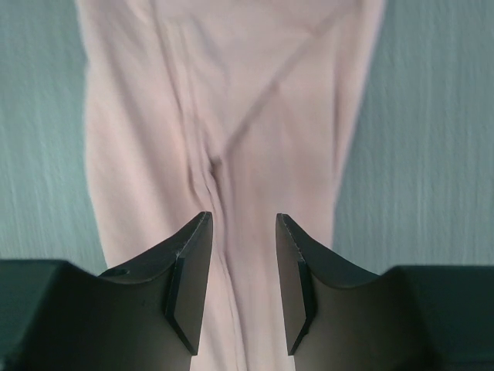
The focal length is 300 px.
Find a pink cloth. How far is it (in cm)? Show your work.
Position in the image: (224, 102)
Endpoints: (89, 185), (338, 185)
Apparent size = 338 − 89 = 249 px
Physical size ≈ 19.8 cm
Depth = focal length × physical size / apparent size = 300 × 19.8 / 249 = 23.9 cm
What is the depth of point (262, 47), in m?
0.232
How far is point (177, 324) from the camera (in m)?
0.080
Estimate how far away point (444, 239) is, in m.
0.278
